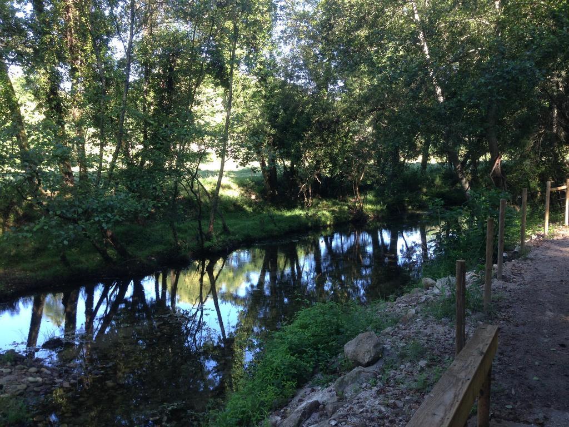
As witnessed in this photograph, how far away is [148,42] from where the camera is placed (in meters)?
17.7

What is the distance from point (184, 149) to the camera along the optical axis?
1788 centimetres

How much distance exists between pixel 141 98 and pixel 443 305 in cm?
1499

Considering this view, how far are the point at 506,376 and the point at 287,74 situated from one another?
20785 mm

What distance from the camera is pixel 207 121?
2167 cm

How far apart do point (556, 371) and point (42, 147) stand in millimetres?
12263

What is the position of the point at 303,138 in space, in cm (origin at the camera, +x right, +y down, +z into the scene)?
(108, -425, 2520)

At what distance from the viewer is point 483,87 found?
11.3 metres

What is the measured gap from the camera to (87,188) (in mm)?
13773

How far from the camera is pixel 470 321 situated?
274 inches

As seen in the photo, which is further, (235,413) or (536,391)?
(235,413)

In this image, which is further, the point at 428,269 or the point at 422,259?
the point at 422,259

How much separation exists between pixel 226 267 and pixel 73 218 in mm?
6715

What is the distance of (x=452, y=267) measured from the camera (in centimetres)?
1144

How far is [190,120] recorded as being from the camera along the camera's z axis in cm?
1734

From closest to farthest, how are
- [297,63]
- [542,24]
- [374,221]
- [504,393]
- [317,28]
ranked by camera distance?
[504,393]
[542,24]
[317,28]
[297,63]
[374,221]

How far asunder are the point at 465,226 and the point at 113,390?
953 cm

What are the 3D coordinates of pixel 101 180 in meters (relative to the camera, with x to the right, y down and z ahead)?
(-5.93, -1.06, 14.50)

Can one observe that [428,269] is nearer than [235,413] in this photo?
No

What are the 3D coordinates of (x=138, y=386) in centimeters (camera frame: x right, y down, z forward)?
(-269, 318, 823)

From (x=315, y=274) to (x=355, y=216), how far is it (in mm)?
13311

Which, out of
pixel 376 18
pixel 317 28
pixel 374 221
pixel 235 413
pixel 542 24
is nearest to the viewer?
pixel 235 413

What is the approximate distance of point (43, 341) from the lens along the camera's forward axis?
1061 cm
